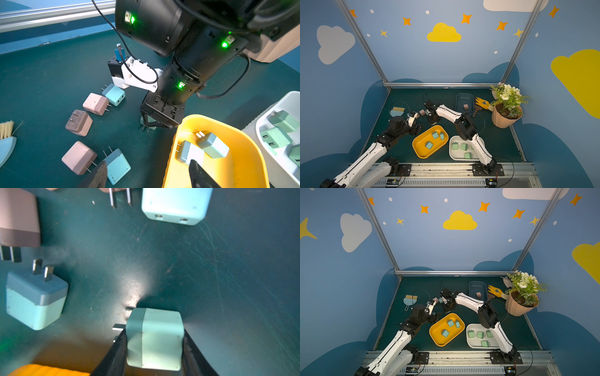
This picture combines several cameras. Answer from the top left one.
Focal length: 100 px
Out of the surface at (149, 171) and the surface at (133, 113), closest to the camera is the surface at (149, 171).
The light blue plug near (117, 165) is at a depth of 19 centimetres.
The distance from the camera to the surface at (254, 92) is 34 centimetres.
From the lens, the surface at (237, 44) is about 8 centimetres away.
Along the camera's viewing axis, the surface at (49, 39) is 37 centimetres out.
